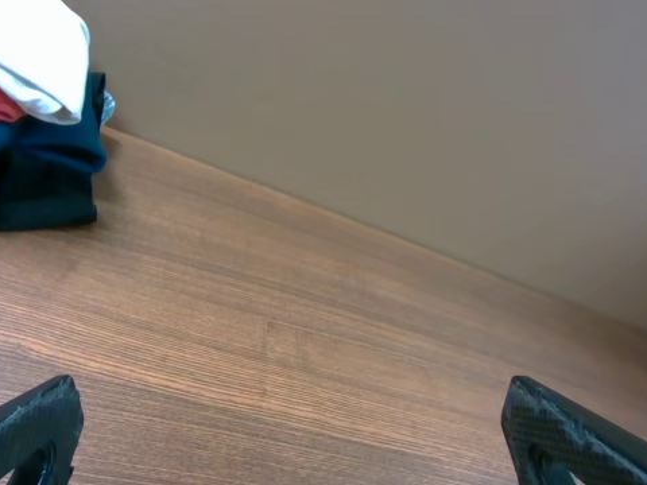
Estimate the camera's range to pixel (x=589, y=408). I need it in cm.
51.7

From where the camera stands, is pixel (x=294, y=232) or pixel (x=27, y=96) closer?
pixel (x=27, y=96)

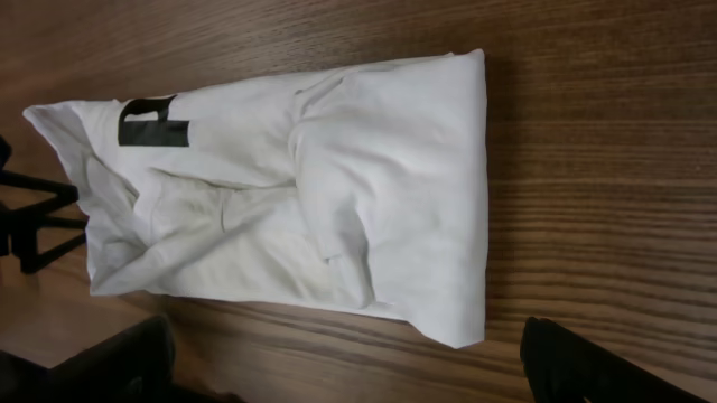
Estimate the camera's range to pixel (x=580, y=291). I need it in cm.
20.5

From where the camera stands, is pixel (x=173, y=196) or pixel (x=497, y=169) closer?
pixel (x=497, y=169)

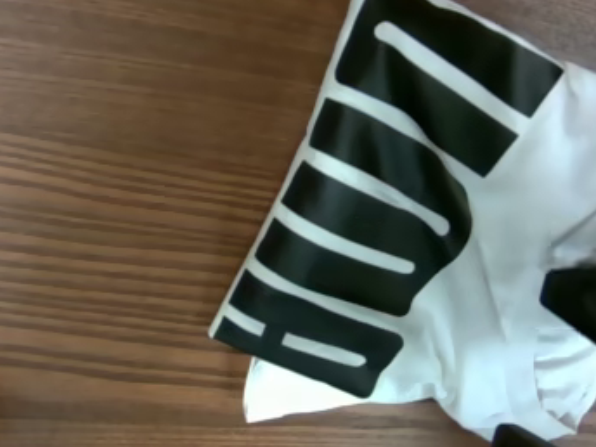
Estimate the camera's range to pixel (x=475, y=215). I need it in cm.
25.6

